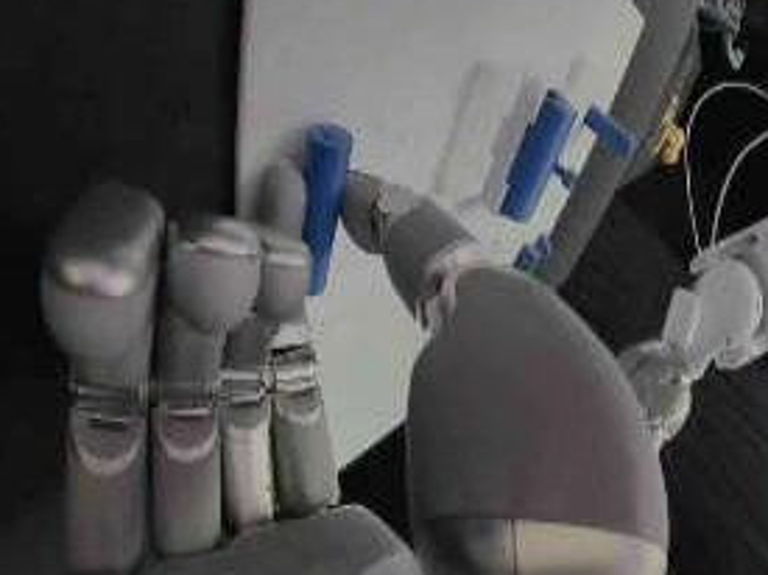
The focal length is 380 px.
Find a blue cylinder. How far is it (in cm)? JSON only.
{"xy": [543, 140], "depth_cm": 17.3}
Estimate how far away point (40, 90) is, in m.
0.07
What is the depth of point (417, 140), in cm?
15.6
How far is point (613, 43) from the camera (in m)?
0.23
